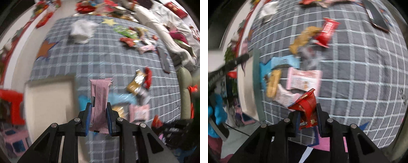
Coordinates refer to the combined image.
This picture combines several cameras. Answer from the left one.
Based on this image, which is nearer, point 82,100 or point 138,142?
point 138,142

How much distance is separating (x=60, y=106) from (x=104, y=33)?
336mm

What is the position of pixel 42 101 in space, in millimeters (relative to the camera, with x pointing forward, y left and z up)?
(193, 174, -51)

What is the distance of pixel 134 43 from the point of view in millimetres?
283

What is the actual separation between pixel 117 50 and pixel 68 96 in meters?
0.237

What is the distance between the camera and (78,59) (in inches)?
9.49

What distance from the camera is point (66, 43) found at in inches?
10.01

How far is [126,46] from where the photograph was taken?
282 millimetres

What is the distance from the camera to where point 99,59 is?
0.817 ft

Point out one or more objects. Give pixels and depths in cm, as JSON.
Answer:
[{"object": "grey checked blanket", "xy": [95, 60], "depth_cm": 24.7}, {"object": "pink snack bar", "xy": [100, 100], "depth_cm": 11.0}]

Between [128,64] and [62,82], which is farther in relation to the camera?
[128,64]

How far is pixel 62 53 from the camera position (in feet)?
0.792

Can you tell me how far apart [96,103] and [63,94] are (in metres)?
0.139

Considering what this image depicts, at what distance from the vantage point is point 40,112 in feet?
0.602

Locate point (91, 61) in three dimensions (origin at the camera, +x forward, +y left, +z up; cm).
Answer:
(24.4, 2.3, 7.6)

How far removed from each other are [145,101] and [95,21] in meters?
0.438

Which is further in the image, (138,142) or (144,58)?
(144,58)

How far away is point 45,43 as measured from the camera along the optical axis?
0.807 feet
